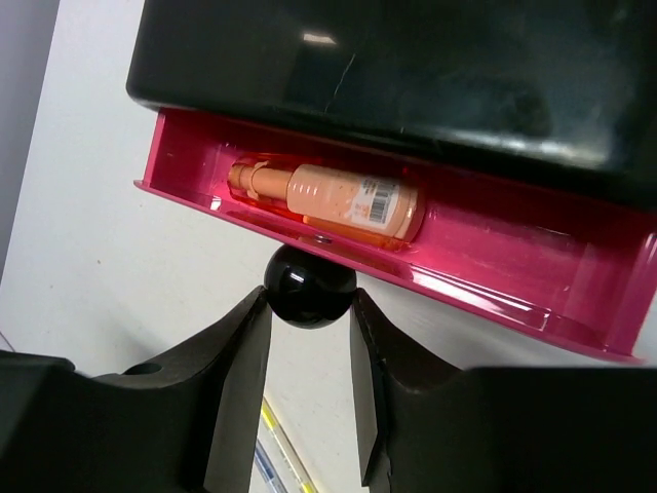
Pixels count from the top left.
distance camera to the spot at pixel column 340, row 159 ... 140mm
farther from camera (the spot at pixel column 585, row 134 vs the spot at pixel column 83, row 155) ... the spot at pixel column 83, row 155
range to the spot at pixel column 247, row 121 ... 114mm
